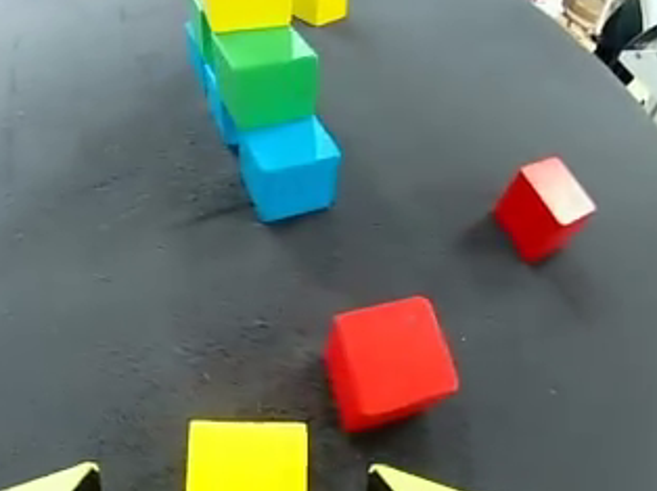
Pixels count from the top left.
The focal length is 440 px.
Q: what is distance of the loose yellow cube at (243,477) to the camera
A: Roughly 9.7 centimeters from the viewpoint.
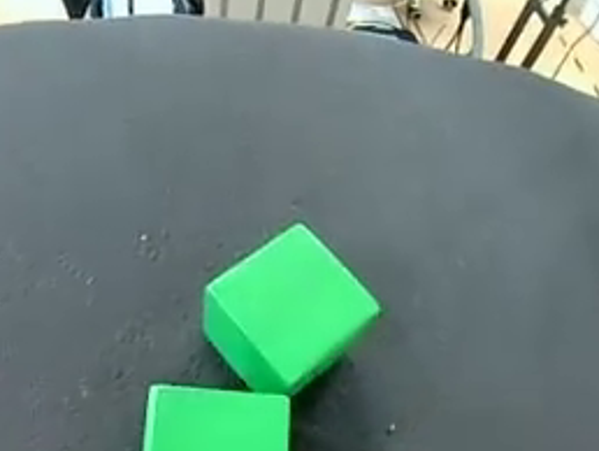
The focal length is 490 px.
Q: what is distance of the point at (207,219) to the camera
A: Roughly 15.4 centimeters from the viewpoint.
